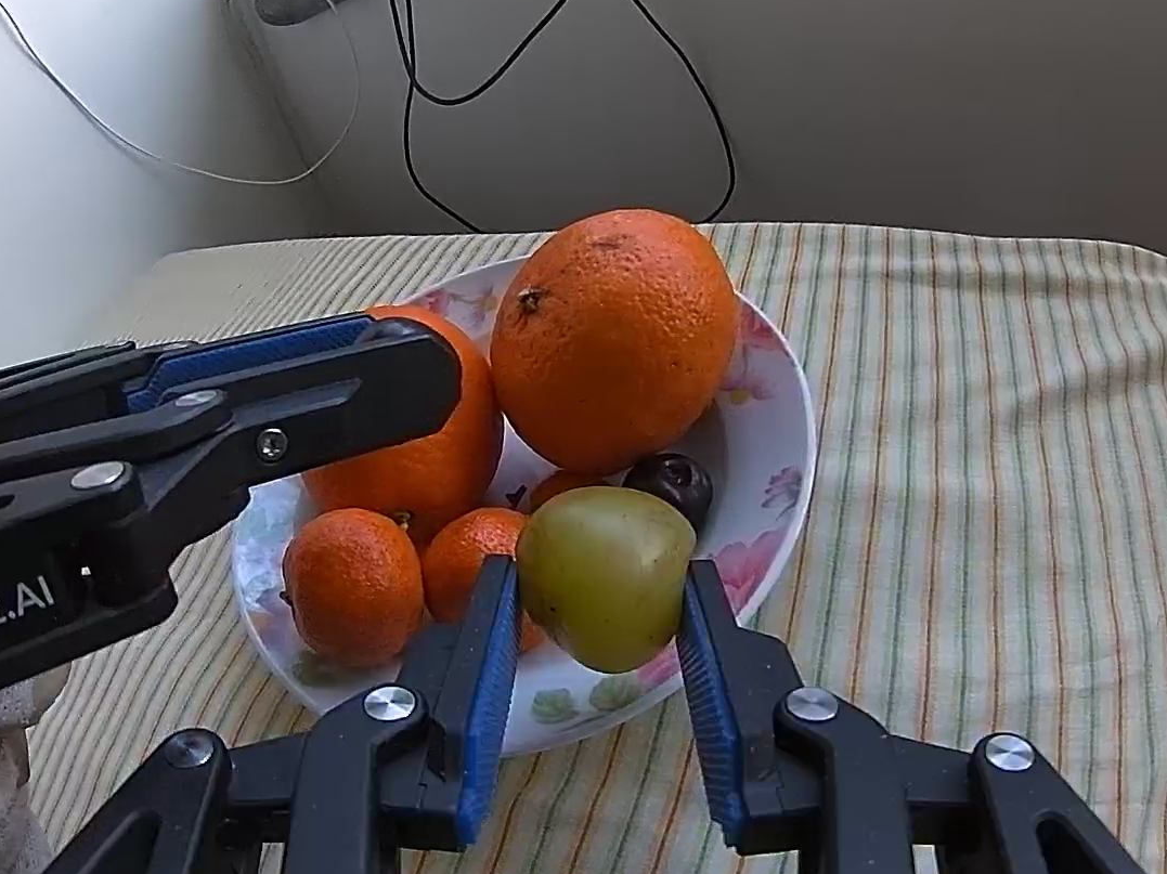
(1) To pick up the yellow-green fruit, how wide is it across? Round it.
Solution: About 3 cm
(2) How far into the scene is the striped tablecloth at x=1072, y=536, counting from the camera? Round it.
Solution: About 15 cm
(3) dist the striped tablecloth to the floral white plate at x=787, y=419? Round it.
Solution: About 9 cm
(4) Say the depth of the yellow-green fruit. Round it.
Solution: About 10 cm
